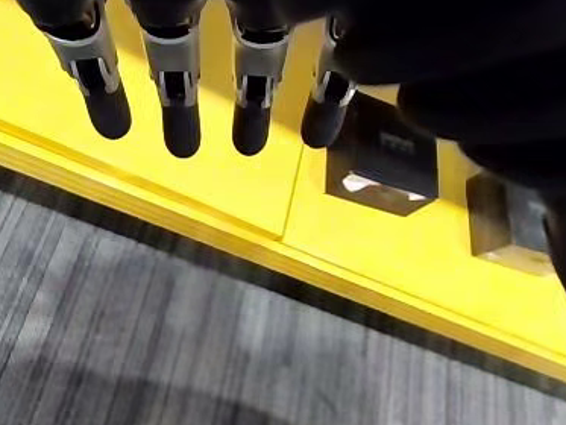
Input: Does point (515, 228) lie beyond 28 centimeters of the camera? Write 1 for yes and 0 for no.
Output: 1
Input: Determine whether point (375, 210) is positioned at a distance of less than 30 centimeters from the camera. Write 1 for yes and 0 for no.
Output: 0
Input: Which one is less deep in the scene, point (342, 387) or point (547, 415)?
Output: Out of point (342, 387) and point (547, 415), closest to the camera is point (342, 387).
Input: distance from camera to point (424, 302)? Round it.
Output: From the viewpoint of this photo, point (424, 302) is 48 centimeters away.
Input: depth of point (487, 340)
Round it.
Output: The scene depth at point (487, 340) is 52 centimeters.
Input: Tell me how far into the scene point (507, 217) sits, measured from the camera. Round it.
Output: The camera's distance to point (507, 217) comes out to 52 centimeters.
